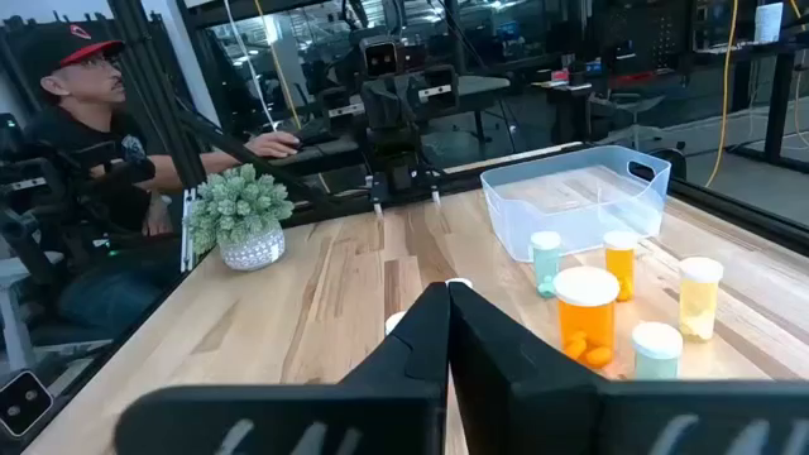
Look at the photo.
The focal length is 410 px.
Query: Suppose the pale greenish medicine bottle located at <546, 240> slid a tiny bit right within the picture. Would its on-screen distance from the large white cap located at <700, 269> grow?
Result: no
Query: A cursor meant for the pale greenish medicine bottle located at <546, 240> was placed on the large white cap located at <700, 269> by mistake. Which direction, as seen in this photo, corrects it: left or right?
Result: left
